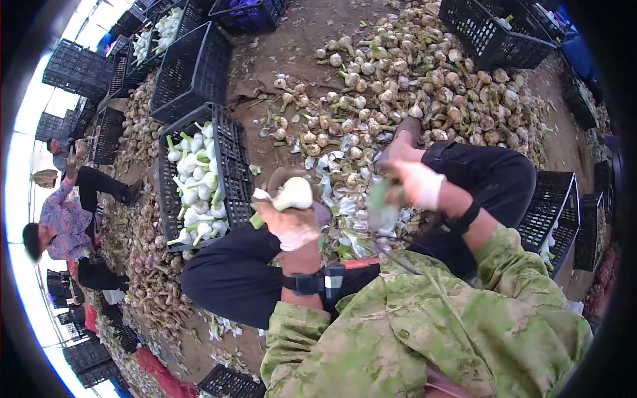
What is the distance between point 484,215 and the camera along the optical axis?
0.247 meters

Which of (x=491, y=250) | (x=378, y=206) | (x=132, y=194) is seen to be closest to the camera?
(x=491, y=250)

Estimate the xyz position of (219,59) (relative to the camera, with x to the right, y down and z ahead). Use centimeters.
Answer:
(-45.6, -66.0, 70.7)

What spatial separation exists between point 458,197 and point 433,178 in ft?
0.176

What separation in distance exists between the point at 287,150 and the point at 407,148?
41.8 cm

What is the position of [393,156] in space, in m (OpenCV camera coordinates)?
(0.234, -0.130, 0.576)

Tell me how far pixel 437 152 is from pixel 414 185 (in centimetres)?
22.9

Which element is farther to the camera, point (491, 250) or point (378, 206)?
point (378, 206)

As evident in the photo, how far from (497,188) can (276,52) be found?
39.11 inches

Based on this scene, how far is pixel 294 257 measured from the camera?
0.311 m

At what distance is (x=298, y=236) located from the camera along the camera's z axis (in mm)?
307

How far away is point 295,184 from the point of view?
32.9 centimetres

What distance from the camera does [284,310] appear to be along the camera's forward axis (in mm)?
303

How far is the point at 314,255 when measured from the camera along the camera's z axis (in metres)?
0.326

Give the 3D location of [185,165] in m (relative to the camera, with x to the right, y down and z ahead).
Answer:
(-0.422, -0.112, 0.553)

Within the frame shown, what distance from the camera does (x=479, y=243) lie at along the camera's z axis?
24.5 cm

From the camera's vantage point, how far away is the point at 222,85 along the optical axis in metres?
0.751

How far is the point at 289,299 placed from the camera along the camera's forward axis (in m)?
0.315

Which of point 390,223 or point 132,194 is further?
point 132,194

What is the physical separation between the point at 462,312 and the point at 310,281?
0.747 ft

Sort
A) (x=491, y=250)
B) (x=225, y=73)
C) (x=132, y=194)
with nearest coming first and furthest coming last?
(x=491, y=250)
(x=225, y=73)
(x=132, y=194)

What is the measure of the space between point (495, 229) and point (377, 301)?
0.230 meters

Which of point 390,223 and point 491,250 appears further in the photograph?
point 390,223
